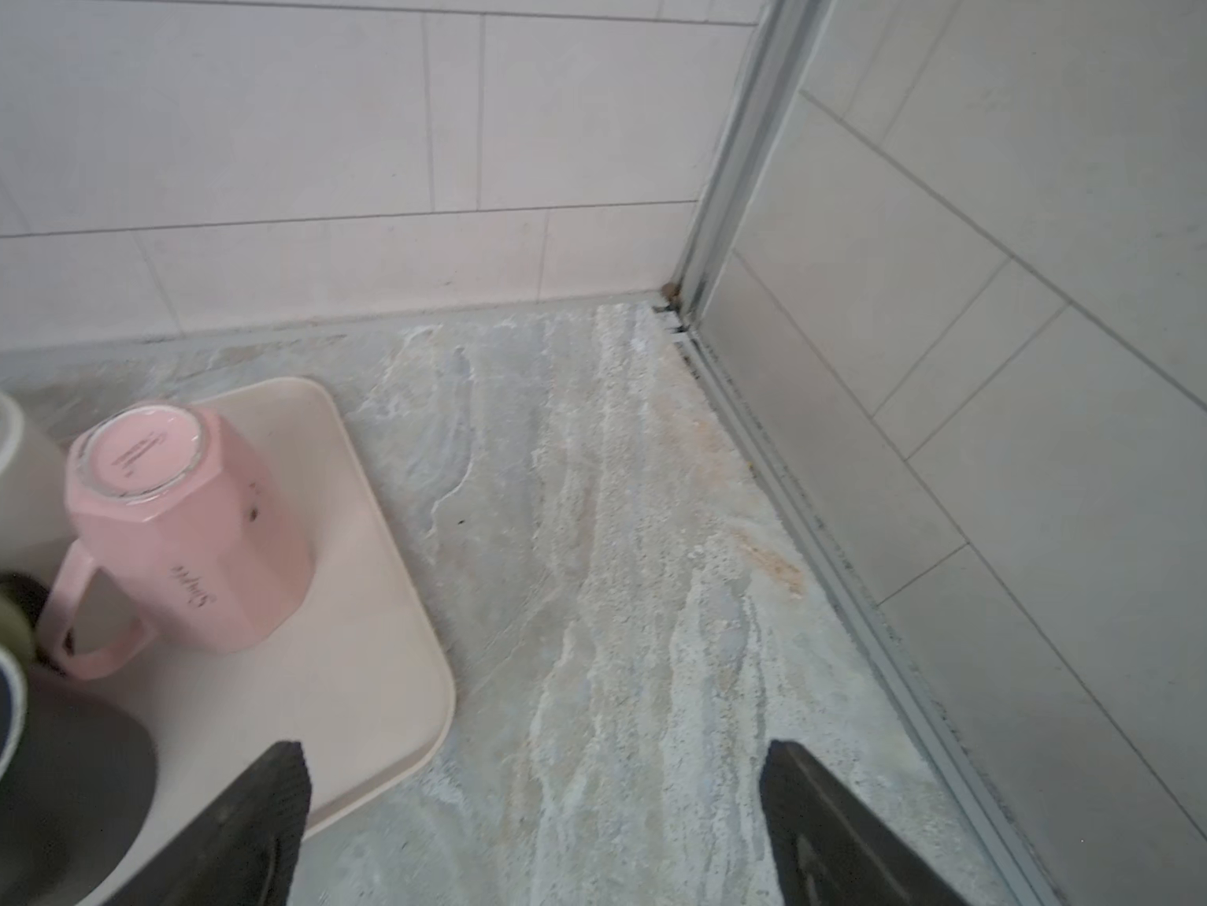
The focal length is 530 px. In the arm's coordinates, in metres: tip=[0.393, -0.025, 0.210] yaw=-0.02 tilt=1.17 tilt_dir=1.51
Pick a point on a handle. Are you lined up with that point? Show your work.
Handle: pixel (93, 664)
Spot straight below the gripper: (500, 877)
Offset right in the picture ≈ -0.203 m
Offset up in the picture ≈ 0.073 m
Picture right, in the arm's axes = (cos(yaw), sin(yaw)) = (cos(-0.02), sin(-0.02)) = (1.000, -0.020)
Picture up, in the arm's axes = (-sin(yaw), cos(yaw)) = (0.020, 1.000)
Move = offset right × picture right + offset up × picture up = -0.203 × (1.000, -0.020) + 0.073 × (0.020, 1.000) = (-0.202, 0.077) m
New position = tip + move = (0.393, -0.025) + (-0.202, 0.077) = (0.191, 0.052) m
Length of the move = √((-0.202)² + 0.077²) = 0.216 m
Lined up (within 0.02 m)? 0.216 ≥ 0.02, so no
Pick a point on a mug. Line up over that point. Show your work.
Mug: pixel (182, 517)
Spot straight below the gripper: (500, 877)
Offset right in the picture ≈ -0.141 m
Offset up in the picture ≈ 0.102 m
Picture right, in the arm's axes = (cos(yaw), sin(yaw)) = (cos(-0.02), sin(-0.02)) = (1.000, -0.020)
Picture up, in the arm's axes = (-sin(yaw), cos(yaw)) = (0.020, 1.000)
Move = offset right × picture right + offset up × picture up = -0.141 × (1.000, -0.020) + 0.102 × (0.020, 1.000) = (-0.139, 0.105) m
New position = tip + move = (0.393, -0.025) + (-0.139, 0.105) = (0.254, 0.080) m
Length of the move = √((-0.139)² + 0.105²) = 0.174 m
Lined up already (within 0.02 m)? 0.174 ≥ 0.02, so no
